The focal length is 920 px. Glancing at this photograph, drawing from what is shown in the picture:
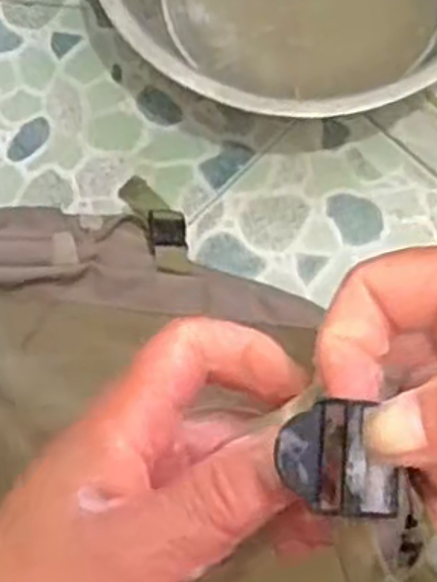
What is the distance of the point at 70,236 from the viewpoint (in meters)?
0.716

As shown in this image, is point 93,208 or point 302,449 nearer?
point 302,449

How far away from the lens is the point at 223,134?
2.627 feet

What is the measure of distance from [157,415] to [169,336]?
2.6cm

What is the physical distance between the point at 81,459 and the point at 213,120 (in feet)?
1.953

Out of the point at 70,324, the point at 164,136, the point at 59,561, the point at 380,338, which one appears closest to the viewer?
the point at 59,561

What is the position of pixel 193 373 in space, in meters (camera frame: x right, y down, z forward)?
(-0.007, 0.023, 0.270)

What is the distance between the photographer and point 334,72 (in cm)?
81.7

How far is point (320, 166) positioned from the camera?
785mm

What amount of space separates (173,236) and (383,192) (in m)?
0.182

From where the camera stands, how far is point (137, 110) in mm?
807

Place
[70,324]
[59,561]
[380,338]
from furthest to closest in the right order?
1. [70,324]
2. [380,338]
3. [59,561]

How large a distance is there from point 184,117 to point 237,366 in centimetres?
56.4

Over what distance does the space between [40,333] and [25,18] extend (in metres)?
0.301

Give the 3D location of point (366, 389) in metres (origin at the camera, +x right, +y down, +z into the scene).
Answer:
(0.039, 0.026, 0.245)

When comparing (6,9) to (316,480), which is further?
(6,9)

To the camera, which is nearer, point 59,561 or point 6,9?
point 59,561

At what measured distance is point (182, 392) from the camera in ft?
0.878

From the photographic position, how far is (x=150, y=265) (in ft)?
2.390

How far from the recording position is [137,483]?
9.77 inches

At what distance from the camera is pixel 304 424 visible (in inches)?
9.28

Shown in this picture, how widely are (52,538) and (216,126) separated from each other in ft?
2.017

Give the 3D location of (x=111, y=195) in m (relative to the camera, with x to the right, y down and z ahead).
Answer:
(-0.090, -0.081, 0.780)
